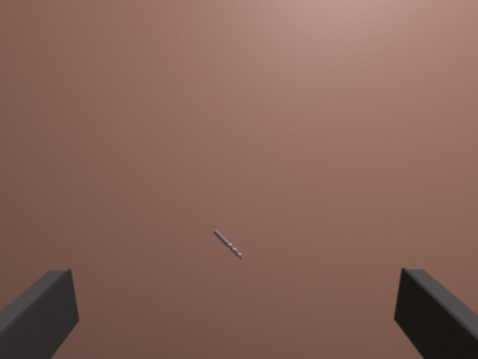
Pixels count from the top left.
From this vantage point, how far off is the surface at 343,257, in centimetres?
Roughly 41.0 centimetres
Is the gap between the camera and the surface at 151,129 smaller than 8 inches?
No
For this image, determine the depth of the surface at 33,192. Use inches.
Roughly 15.5 inches
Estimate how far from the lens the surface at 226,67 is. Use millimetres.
Roughly 358 millimetres
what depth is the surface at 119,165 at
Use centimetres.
Roughly 38.5 centimetres
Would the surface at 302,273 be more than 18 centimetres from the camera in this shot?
Yes
